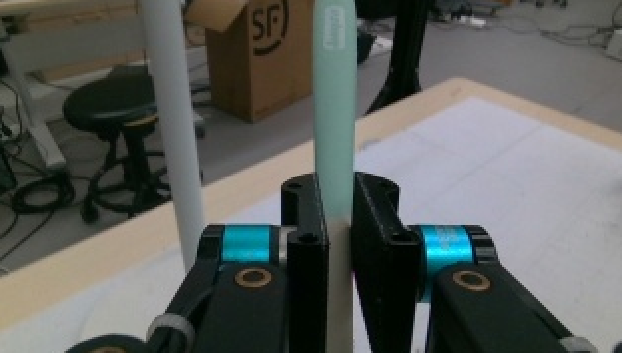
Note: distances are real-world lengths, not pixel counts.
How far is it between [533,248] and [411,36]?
1.343 m

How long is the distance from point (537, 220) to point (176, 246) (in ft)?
1.360

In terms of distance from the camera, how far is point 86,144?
1.851 metres

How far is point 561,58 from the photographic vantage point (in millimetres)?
3026

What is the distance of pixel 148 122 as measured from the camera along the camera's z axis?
1168 mm

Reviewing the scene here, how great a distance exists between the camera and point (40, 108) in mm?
2081

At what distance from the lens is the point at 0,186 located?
1507mm

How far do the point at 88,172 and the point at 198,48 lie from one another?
1.501 meters

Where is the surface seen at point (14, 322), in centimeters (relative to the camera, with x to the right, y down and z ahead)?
(-27.2, 13.3, 37.9)

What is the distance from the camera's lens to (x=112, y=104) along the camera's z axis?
116.7 cm

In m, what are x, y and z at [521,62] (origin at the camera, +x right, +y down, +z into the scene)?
(1.397, -0.755, 2.954)

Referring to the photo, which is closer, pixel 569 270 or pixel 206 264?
pixel 206 264

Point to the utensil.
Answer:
[333,100]

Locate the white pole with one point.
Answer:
(174, 100)

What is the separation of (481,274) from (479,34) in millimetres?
3725

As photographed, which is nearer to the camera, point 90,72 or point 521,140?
point 521,140

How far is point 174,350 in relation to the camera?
5.9cm

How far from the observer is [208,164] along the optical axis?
178.5 centimetres

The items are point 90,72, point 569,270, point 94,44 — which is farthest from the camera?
point 90,72
